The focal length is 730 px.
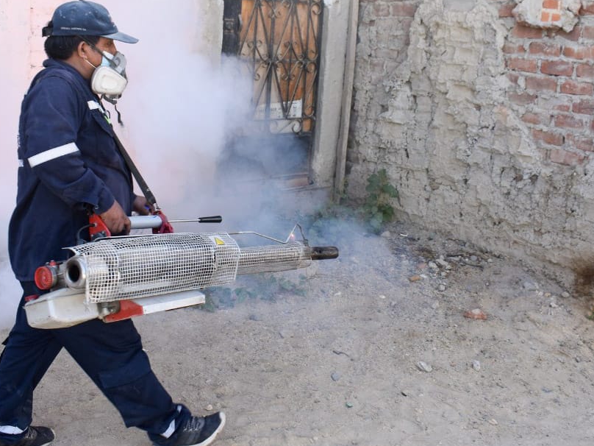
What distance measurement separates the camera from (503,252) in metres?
5.65

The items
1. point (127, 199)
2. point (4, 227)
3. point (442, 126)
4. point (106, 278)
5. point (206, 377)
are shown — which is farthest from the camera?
point (442, 126)

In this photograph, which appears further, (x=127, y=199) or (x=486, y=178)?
(x=486, y=178)

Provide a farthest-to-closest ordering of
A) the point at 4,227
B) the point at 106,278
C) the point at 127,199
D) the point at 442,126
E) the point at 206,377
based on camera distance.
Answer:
1. the point at 442,126
2. the point at 4,227
3. the point at 206,377
4. the point at 127,199
5. the point at 106,278

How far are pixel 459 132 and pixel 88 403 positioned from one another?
351 cm

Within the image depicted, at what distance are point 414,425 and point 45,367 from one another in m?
1.84

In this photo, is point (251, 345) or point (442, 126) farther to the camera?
point (442, 126)

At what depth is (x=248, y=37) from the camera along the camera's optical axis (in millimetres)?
5885

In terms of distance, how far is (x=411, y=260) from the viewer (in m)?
5.76

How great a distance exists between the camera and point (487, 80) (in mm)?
5515

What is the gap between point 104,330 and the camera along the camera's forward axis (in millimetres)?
2945

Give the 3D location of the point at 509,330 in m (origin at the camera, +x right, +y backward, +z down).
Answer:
(1.39, -4.88, 0.70)

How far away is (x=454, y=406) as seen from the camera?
398 cm

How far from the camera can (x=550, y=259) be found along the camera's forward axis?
17.7 feet

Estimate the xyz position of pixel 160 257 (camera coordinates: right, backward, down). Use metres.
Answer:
(-0.51, -2.70, 0.13)

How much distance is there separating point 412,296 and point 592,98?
5.88 ft

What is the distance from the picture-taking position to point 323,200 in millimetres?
6687

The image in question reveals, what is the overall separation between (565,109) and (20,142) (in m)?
3.74

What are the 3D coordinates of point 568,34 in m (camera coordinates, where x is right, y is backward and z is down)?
(1.83, -5.03, -1.27)

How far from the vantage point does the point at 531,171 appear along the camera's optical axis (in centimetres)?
536

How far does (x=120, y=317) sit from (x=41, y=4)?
282 cm

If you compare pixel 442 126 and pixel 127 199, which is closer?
pixel 127 199

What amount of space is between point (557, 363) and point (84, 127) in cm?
320
